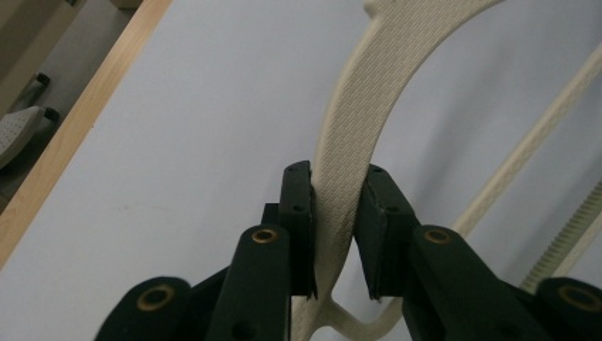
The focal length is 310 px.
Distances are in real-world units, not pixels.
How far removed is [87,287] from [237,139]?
0.482 feet

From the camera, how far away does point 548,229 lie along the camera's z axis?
0.131m

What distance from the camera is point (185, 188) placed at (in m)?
0.214

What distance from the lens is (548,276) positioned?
0.366ft

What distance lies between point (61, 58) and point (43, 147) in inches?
23.75

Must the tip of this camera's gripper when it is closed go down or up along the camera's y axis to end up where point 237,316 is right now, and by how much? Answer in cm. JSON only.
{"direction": "down", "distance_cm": 1.7}

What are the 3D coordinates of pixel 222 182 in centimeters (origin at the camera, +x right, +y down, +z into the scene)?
(-5.3, 0.8, 20.5)

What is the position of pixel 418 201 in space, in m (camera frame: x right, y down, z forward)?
(0.059, 0.015, 0.155)

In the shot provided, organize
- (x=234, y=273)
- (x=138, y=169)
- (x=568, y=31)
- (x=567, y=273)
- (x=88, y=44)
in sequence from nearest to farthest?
(x=234, y=273) < (x=567, y=273) < (x=568, y=31) < (x=138, y=169) < (x=88, y=44)

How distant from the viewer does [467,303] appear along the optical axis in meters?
0.052

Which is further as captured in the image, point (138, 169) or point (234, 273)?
point (138, 169)

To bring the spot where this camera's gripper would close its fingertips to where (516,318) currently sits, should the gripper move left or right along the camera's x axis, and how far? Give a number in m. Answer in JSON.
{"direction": "right", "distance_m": 0.024}

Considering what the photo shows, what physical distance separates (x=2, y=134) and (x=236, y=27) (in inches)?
66.50

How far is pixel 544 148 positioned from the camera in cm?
13.9

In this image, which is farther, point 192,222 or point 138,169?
point 138,169

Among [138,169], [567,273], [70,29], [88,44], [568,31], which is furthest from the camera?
[70,29]

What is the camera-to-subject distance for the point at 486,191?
0.133 m

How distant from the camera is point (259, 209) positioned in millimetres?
186

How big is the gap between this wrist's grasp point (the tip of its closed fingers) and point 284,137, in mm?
93

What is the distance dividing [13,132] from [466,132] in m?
1.819

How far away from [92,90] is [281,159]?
28.4 cm

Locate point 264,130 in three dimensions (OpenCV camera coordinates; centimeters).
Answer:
(-2.5, -2.7, 20.8)

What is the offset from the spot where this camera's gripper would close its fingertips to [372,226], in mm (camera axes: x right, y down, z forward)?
(9, 7, -33)

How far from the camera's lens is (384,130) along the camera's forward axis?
0.579ft

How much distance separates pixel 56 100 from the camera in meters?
1.558

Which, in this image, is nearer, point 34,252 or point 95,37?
point 34,252

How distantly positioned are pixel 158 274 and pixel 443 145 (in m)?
0.187
